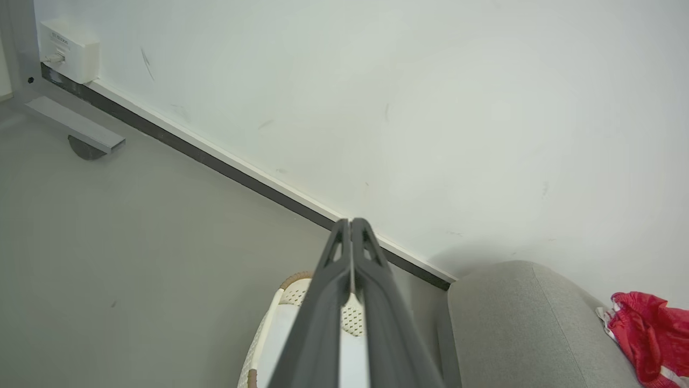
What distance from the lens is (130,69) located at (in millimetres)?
549

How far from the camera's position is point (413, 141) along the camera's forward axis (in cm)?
58.7

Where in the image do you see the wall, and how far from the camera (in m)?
(430, 108), 0.538 m

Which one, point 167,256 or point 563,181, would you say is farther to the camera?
point 563,181

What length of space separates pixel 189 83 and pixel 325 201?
1.352ft

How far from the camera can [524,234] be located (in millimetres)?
720

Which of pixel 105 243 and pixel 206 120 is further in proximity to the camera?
pixel 206 120

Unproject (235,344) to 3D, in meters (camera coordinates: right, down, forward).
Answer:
(-0.197, 0.249, 0.464)

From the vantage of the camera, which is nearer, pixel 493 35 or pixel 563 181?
pixel 493 35

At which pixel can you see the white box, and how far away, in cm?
[69,49], 48.7 cm

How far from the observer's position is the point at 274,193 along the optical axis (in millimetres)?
718

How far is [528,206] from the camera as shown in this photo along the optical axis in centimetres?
66.1

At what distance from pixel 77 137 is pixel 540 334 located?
37.61 inches

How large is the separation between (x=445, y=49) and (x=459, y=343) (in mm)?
626

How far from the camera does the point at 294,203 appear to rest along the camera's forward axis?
73.2 centimetres

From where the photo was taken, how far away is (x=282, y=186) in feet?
2.28

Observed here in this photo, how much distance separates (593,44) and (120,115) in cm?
98.8

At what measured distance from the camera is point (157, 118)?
1.984ft

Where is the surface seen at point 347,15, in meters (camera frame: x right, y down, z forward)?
(0.004, -0.332, 0.454)
